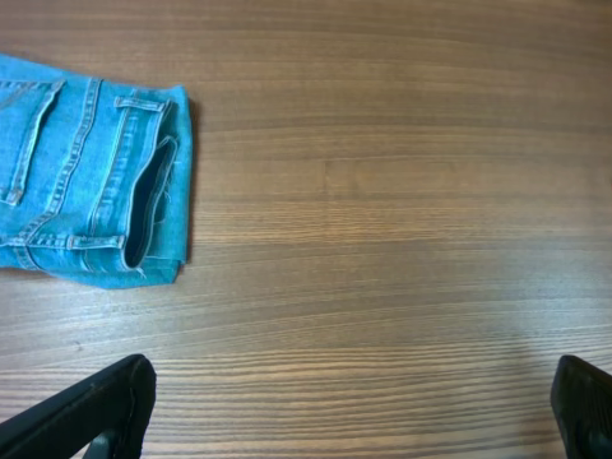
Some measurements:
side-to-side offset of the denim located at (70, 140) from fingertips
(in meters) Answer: 0.286 m to the left
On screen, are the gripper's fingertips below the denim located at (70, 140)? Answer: Yes
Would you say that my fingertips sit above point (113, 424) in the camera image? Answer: Yes
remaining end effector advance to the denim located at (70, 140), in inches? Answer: About 13.2 in
